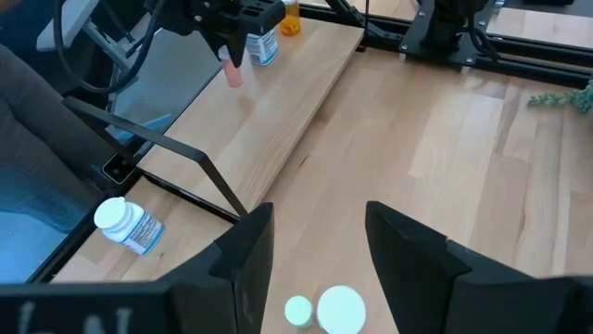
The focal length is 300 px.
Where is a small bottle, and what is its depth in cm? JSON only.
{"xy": [128, 225], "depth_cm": 36.3}
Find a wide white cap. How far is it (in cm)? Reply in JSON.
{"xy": [109, 213], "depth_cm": 35.2}
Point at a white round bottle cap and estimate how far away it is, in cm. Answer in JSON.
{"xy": [340, 305], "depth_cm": 28.1}
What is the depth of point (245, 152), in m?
0.425
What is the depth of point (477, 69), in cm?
51.1
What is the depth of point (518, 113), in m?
0.450
